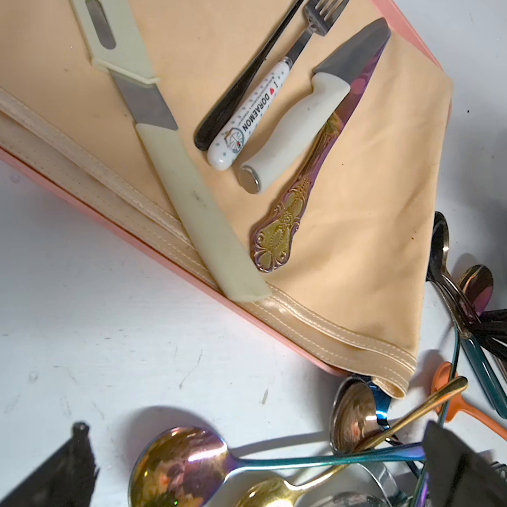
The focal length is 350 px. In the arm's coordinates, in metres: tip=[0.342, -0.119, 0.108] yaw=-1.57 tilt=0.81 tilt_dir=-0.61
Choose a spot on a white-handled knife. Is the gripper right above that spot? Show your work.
White-handled knife: pixel (101, 6)
Spot straight below the gripper: (162, 384)
Error right in the picture ≈ -0.042 m
Error up in the picture ≈ 0.172 m
Picture right, in the arm's axes = (cos(yaw), sin(yaw)) = (cos(-1.57), sin(-1.57)) = (0.001, -1.000)
Picture up, in the arm's axes = (-sin(yaw), cos(yaw)) = (1.000, 0.001)
Move = error right * picture right + error up * picture up = -0.042 * (0.001, -1.000) + 0.172 * (1.000, 0.001) = (0.172, 0.042) m
Target = tip + move = (0.342, -0.119) + (0.172, 0.042) = (0.514, -0.077) m
Distance to move = sqrt(0.172^2 + 0.042^2) = 0.177 m
Lined up (within 0.02 m)? 0.177 >= 0.02, so no
